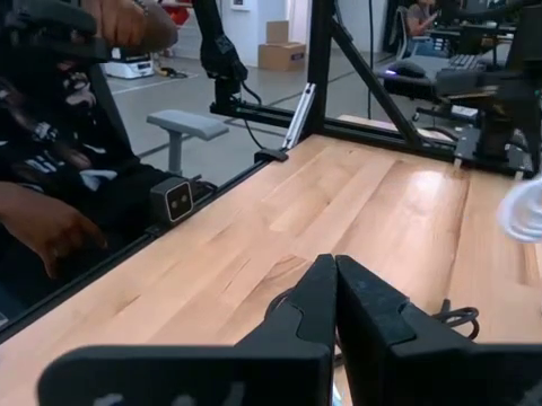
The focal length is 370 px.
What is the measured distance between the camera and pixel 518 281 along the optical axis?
38.9cm

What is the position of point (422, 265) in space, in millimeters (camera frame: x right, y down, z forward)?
(177, 73, 413)

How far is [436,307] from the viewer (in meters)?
0.35

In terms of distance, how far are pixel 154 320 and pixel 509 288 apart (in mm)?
371

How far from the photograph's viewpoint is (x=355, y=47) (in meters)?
0.69

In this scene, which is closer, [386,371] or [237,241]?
[386,371]

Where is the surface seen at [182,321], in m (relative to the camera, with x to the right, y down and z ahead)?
(-0.079, 0.108, 0.338)

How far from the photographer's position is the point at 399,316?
0.218 feet

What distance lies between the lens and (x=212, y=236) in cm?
45.4

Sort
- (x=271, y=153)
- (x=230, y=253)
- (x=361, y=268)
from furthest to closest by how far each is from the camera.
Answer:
1. (x=271, y=153)
2. (x=230, y=253)
3. (x=361, y=268)

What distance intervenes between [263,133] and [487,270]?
22.67 inches

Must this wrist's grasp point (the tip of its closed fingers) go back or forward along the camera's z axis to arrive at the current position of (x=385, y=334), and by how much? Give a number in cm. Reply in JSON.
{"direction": "back", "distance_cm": 4.5}

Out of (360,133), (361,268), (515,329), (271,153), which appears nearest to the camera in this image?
(361,268)

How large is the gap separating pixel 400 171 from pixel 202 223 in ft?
1.20

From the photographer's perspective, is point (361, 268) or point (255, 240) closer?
point (361, 268)

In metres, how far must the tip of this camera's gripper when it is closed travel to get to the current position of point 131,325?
0.28

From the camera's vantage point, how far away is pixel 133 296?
1.199 feet

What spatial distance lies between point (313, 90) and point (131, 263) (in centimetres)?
50.8

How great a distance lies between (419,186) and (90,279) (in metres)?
0.48

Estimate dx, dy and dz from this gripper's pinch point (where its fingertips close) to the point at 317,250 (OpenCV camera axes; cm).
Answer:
(3.6, 3.8, 32.6)

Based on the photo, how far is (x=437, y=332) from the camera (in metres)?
0.06

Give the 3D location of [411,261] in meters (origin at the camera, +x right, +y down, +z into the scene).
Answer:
(0.166, 0.069, 0.419)

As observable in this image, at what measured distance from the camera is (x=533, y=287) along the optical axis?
382 millimetres

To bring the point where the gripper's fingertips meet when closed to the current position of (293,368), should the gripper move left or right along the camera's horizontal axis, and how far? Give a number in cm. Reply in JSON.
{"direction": "left", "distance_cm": 1.8}

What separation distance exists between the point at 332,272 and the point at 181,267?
13.24 inches

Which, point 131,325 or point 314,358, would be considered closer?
point 314,358

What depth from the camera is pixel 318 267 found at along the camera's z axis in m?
0.09
